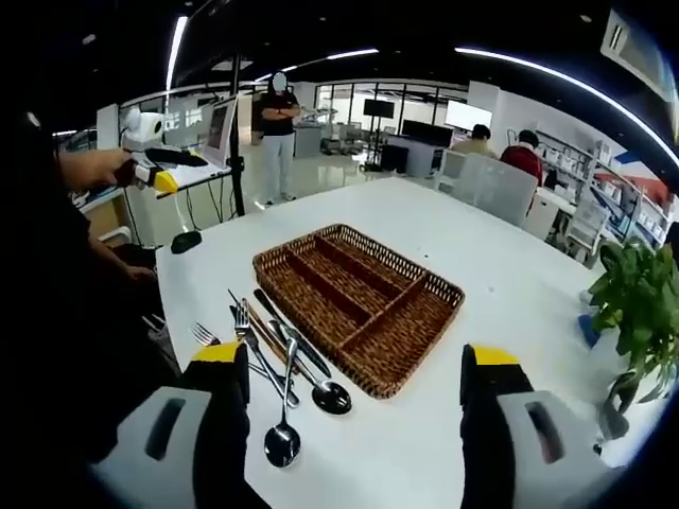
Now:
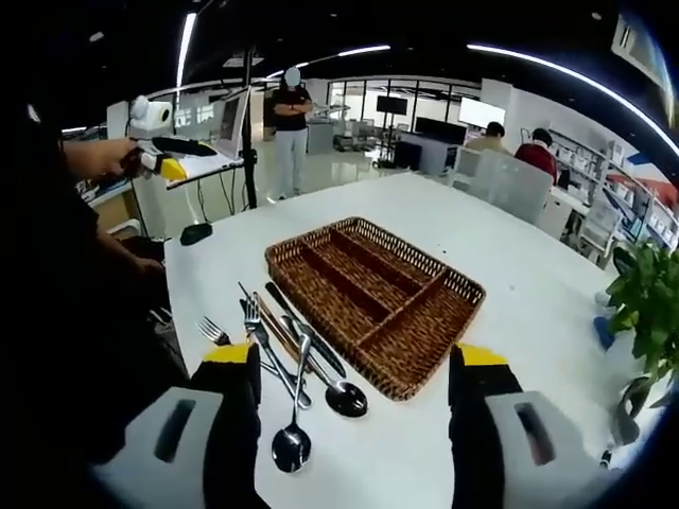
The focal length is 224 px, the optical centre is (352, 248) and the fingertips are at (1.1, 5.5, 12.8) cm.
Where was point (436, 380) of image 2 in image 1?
[415, 379]
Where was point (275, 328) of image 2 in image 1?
[263, 332]
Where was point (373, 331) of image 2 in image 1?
[355, 334]
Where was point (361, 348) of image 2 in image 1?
[343, 350]
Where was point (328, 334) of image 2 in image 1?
[313, 337]
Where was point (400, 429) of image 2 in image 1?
[383, 426]
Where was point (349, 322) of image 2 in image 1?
[333, 326]
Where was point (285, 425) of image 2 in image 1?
[276, 423]
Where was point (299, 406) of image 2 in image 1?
[288, 405]
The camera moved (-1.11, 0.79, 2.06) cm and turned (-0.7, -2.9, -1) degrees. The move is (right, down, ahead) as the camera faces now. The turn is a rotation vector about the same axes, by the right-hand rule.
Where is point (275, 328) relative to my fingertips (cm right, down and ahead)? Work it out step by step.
Match in image 1: (263, 332)
Lens distortion: too large to triangulate
Depth ~ 32.5 cm
Right of the camera ~ -12.2 cm
Down from the camera ~ 12.8 cm
Offset = (right, down, depth) - fingertips = (-12.2, 12.8, 32.5) - (1.1, 5.5, 12.8) = (-13.3, 7.3, 19.7) cm
Between the fingers? no
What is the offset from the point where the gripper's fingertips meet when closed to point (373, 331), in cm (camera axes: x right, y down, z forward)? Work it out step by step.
Match in image 1: (355, 334)
Lens distortion: small
With the camera's turn undone = (355, 334) rotated by (0.7, 2.9, 1) degrees = (365, 331)
Shift in x = 365 - 373 = -8 px, too small to triangulate
Depth ~ 28.5 cm
Right of the camera ~ 2.9 cm
Down from the camera ~ 11.2 cm
Offset = (right, down, depth) - fingertips = (2.9, 11.2, 28.5) - (1.1, 5.5, 12.8) = (1.8, 5.7, 15.7) cm
Between the fingers? no
